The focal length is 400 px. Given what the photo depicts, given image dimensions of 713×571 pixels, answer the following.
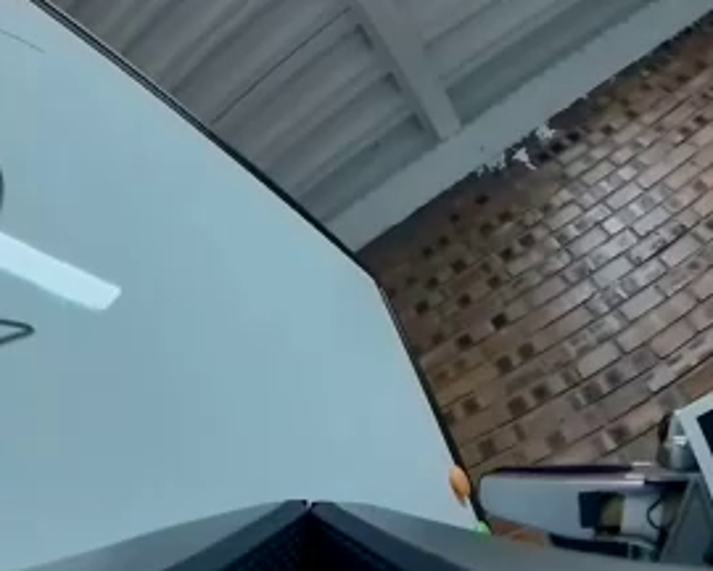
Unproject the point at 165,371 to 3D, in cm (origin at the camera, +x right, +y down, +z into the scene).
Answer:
(-7.5, 3.4, 14.4)

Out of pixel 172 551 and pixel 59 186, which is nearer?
pixel 172 551

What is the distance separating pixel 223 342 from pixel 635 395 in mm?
1034

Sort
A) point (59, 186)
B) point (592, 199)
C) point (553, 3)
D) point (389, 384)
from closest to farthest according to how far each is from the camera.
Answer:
point (59, 186) → point (389, 384) → point (592, 199) → point (553, 3)

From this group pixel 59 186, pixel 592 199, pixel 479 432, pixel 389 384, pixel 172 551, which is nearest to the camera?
pixel 172 551

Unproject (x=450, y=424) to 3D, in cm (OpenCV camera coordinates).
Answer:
(26.6, 38.1, 107.0)

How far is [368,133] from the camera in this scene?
170.8cm

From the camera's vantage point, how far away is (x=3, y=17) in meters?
0.171

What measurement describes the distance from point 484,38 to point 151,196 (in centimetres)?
177.8

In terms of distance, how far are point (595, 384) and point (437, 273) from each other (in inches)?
23.13

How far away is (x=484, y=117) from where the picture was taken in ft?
5.084

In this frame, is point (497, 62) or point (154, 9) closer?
point (154, 9)

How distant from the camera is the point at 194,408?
146 mm

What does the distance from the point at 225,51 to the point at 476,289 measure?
1.194 metres

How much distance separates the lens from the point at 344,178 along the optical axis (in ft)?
6.013

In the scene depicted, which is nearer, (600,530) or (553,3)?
(600,530)

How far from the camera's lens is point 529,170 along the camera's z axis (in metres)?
1.321

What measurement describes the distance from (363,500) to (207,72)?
1534 mm

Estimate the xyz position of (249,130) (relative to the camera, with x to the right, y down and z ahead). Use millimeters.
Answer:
(-421, -635, 1533)

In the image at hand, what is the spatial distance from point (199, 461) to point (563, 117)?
1.605 metres

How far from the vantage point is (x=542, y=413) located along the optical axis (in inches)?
37.92

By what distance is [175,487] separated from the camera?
0.115 metres

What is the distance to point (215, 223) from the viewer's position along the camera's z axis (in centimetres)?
25.7
